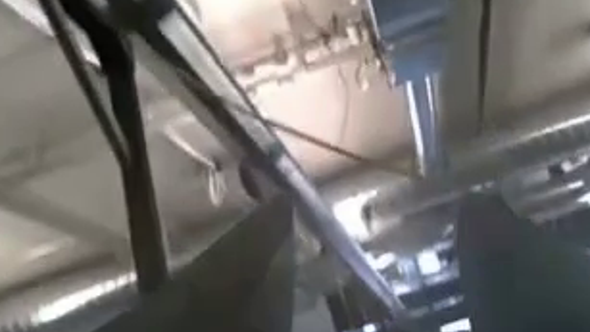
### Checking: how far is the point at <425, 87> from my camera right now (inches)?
Roughly 147 in.

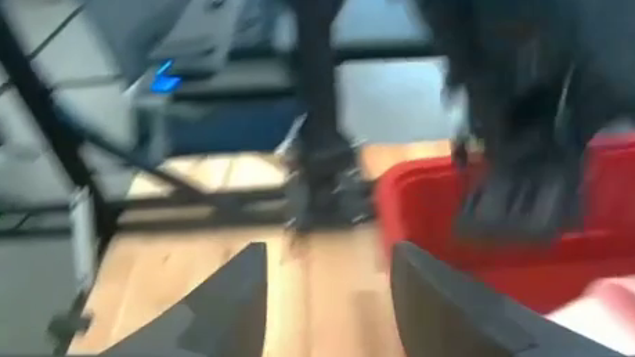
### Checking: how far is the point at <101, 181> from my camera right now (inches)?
Roughly 27 in.

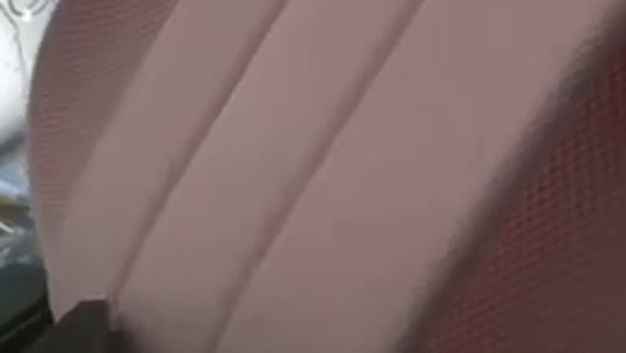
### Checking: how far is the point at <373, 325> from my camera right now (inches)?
Roughly 3 in.

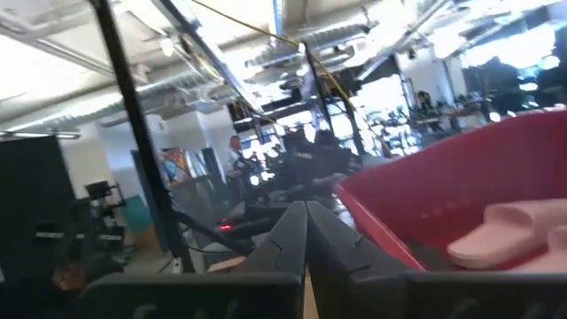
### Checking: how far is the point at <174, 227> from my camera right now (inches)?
Roughly 31 in.

